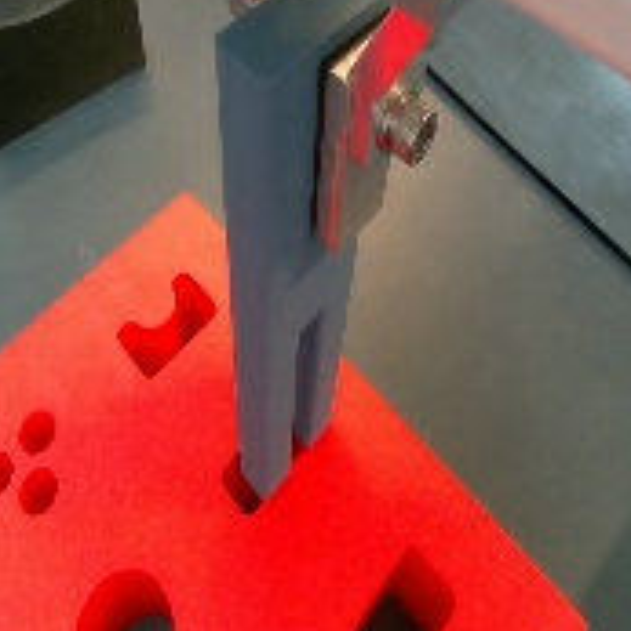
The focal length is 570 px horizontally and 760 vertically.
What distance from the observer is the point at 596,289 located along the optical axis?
34.7 centimetres

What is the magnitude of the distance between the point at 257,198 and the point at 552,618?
0.16 meters

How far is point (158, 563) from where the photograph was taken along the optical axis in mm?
211

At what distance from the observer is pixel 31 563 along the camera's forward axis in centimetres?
20.7

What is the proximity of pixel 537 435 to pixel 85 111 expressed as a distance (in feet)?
1.08

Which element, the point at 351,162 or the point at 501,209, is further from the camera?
the point at 501,209

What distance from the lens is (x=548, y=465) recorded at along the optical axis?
29.6 cm

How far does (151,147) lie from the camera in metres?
0.38

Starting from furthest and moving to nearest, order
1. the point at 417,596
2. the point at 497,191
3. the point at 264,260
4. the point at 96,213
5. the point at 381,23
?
the point at 497,191 → the point at 96,213 → the point at 417,596 → the point at 264,260 → the point at 381,23

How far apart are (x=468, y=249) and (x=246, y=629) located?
0.732 feet

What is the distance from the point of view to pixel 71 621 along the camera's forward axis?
0.20 metres

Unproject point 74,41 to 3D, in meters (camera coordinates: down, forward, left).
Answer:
(-0.138, 0.368, 0.161)

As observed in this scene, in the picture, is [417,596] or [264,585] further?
[417,596]

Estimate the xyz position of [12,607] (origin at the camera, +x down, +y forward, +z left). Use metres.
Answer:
(0.079, 0.200, 0.109)

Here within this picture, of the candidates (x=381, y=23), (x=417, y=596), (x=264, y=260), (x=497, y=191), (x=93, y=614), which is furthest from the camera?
(x=497, y=191)

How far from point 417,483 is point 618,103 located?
0.24 metres

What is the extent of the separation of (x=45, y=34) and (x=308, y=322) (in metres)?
0.28

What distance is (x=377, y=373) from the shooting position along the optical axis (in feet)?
1.02

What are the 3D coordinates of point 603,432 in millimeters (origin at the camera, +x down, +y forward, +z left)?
(45, 306, -149)

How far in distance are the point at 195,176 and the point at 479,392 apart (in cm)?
20.2

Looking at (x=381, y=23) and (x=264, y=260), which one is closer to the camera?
(x=381, y=23)

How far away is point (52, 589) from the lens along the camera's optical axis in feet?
0.67

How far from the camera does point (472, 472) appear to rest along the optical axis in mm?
291
